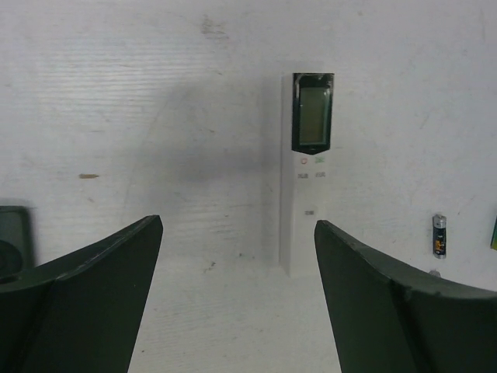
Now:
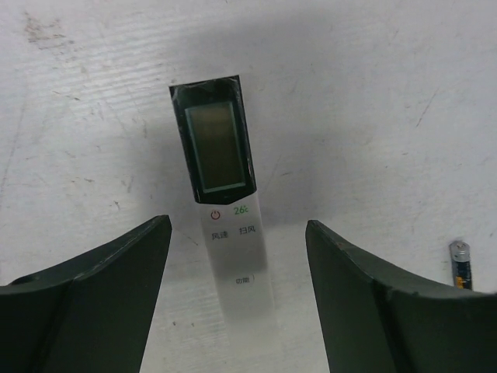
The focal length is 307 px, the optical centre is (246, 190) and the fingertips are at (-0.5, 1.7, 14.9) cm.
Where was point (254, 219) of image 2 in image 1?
[326, 168]
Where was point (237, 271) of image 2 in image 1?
[308, 205]
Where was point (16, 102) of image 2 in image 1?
[181, 70]
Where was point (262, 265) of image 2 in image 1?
[324, 203]
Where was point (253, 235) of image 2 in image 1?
[323, 180]
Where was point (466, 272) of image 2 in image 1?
[443, 237]
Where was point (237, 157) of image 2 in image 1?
[323, 125]
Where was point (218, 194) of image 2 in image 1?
[308, 147]
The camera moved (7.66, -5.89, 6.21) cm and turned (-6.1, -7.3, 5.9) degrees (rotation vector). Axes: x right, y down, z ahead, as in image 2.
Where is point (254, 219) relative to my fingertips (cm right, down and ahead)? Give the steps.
Same point in image 1: (326, 168)
Lens distortion: small
With the camera's turn undone = (326, 168) rotated by (6.1, 7.3, -5.9) degrees = (366, 122)
Shift in x = 366 - 254 = 112 px
Pixels from centre = 366 - 246 = 120 px
Depth = (focal length * move right - pixels from centre * move ahead) / shift = (307 * 7.66 - 120 * 6.21) / 112 = (2351.62 - 745.2) / 112 = 1606.42 / 112 = 14.3 cm
Right of the camera = (x - centre x) * depth / focal length = (254 - 246) * 14.3 / 307 = 0.4 cm
Down from the camera = (y - centre y) * depth / focal length = (219 - 190) * 14.3 / 307 = 1.4 cm
From the fingertips = (right, down, depth) - fingertips = (0.4, 1.4, 14.3) - (-0.5, 1.7, 14.9) = (0.9, -0.3, -0.6) cm
Would closing now pinch that exact spot? yes
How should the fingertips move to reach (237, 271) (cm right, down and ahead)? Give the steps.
Same point in image 1: (308, 205)
Lens distortion: small
With the camera's turn undone = (308, 205) rotated by (6.1, 7.3, -5.9) degrees = (350, 163)
Shift in x = 350 - 237 = 113 px
Pixels from centre = 350 - 246 = 104 px
Depth = (focal length * move right - pixels from centre * move ahead) / shift = (307 * 7.66 - 104 * 6.21) / 113 = (2351.62 - 645.84) / 113 = 1705.78 / 113 = 15.1 cm
Right of the camera = (x - centre x) * depth / focal length = (237 - 246) * 15.1 / 307 = -0.4 cm
Down from the camera = (y - centre y) * depth / focal length = (271 - 190) * 15.1 / 307 = 4.0 cm
From the fingertips = (right, down, depth) - fingertips = (-0.4, 4.0, 15.1) - (-0.5, 1.7, 14.9) = (0.1, 2.3, 0.2) cm
Would closing now pinch that exact spot? maybe
